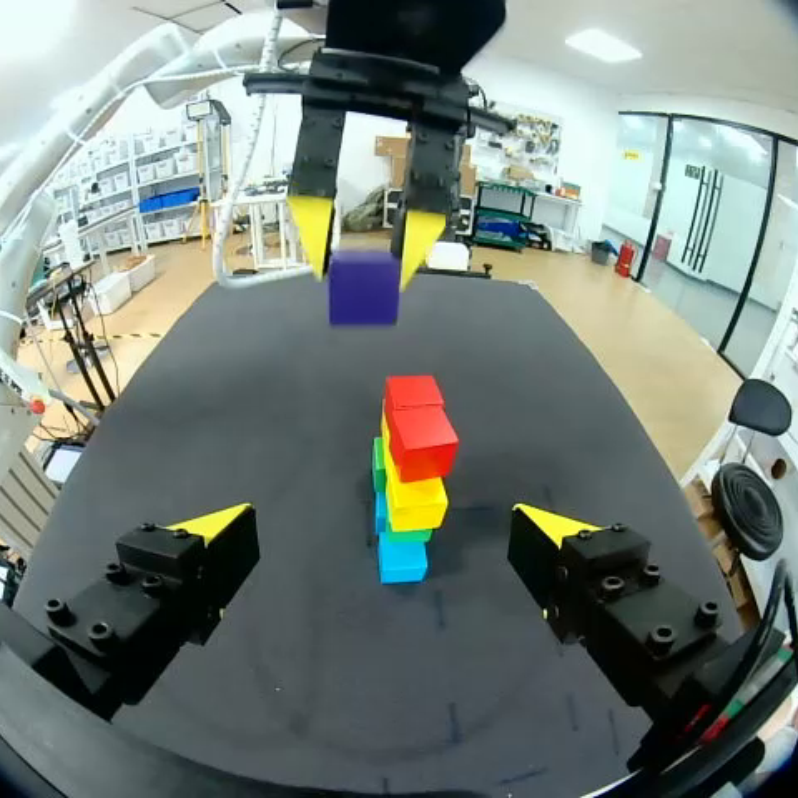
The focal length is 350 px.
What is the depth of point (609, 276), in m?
3.470
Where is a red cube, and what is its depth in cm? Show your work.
Location: (424, 441)
Edges: (419, 407), (427, 477)
Size in pixels = √((427 − 419)² + (477 − 407)²) = 70 px
Physical size ≈ 4.0 cm
Distance from the camera = focal length × physical size ÷ size in pixels = 350 × 4.0 ÷ 70 = 20.0 cm
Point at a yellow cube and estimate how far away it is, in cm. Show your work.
Location: (416, 502)
Edges: (386, 486), (442, 484)
Size in pixels = √((442 − 386)² + (486 − 484)²) = 56 px
Physical size ≈ 3.3 cm
Distance from the camera = focal length × physical size ÷ size in pixels = 350 × 3.3 ÷ 56 = 20.6 cm
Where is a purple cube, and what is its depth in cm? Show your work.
Location: (364, 278)
Edges: (364, 251), (364, 323)
Size in pixels = 323 − 251 = 72 px
Physical size ≈ 3.2 cm
Distance from the camera = focal length × physical size ÷ size in pixels = 350 × 3.2 ÷ 72 = 15.6 cm
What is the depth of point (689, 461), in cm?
130.6
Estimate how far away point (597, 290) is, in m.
3.000
